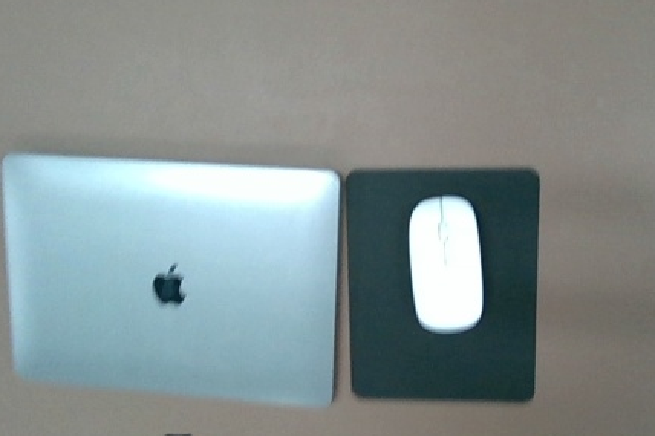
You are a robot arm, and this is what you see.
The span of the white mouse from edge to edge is 5.8 cm.
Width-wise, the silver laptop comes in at 21.2 cm.
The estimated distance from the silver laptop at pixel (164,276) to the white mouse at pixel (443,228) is 25.2 cm.
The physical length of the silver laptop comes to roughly 30.6 cm.
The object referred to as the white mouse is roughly 11.7 cm long.
